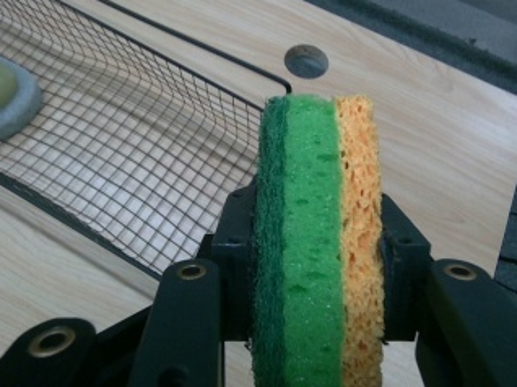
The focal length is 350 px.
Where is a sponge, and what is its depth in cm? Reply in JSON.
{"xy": [317, 313], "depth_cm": 6.8}
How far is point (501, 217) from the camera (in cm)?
33.5
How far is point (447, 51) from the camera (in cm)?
126.6
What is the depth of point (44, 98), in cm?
34.3
